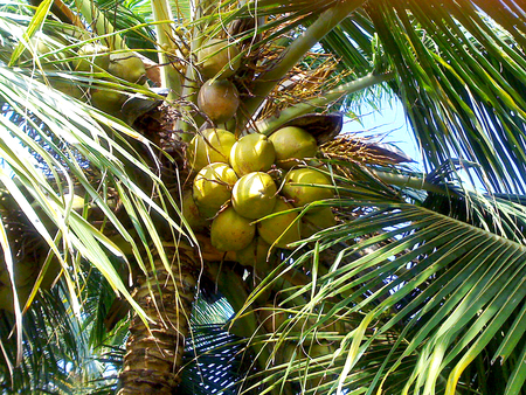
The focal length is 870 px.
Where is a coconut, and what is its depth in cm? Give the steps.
Pixel: (213, 188)
Edge pixels: (201, 215), (223, 164)
Span in the image = sqrt((223 - 201)^2 + (215 - 164)^2) = 56 px
Actual span ≈ 22.8 cm
Depth = focal length * actual span / span in the image = 870 * 22.8 / 56 = 354.2 cm
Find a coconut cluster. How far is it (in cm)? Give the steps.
Pixel: (255, 191)
Edge pixels: (193, 184), (332, 196)
Span in the image = sqrt((332 - 193)^2 + (196 - 184)^2) = 140 px
Actual span ≈ 57.1 cm
Depth = focal length * actual span / span in the image = 870 * 57.1 / 140 = 354.8 cm
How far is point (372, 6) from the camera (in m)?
3.619
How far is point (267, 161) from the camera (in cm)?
354.7
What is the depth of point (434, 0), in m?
3.335
